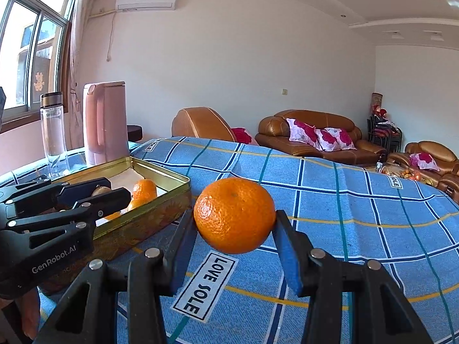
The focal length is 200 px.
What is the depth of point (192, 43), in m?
2.152
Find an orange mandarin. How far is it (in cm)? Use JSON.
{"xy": [235, 216], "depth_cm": 9.6}
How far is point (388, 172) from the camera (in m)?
1.390
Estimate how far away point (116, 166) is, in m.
0.364
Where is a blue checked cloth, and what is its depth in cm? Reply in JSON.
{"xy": [360, 199], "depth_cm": 31.6}
